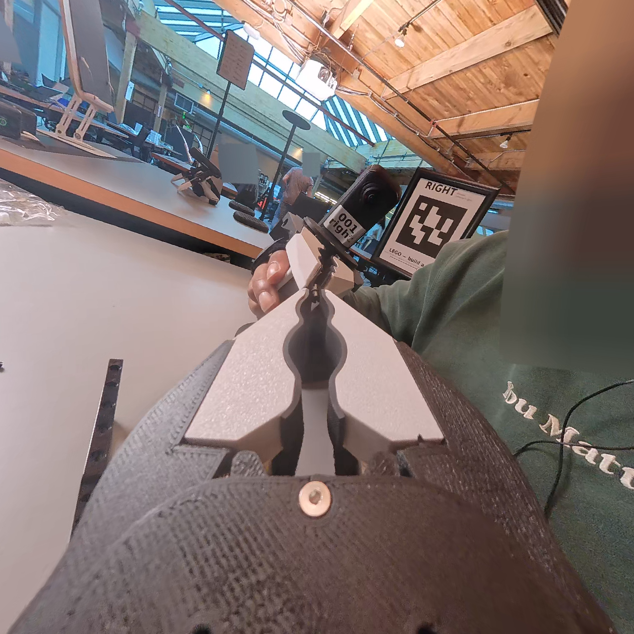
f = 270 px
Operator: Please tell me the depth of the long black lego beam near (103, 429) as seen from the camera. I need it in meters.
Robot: It's roughly 0.140 meters from the lens.
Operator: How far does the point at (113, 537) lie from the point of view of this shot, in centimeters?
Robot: Estimated at 4.8 centimeters.
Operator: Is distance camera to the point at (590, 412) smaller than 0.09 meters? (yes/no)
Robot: No
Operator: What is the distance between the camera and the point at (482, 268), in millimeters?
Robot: The depth is 341 millimeters.
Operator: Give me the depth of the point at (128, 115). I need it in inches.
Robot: I'd estimate 189.9 inches.
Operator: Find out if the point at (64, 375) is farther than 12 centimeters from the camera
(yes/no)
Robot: Yes
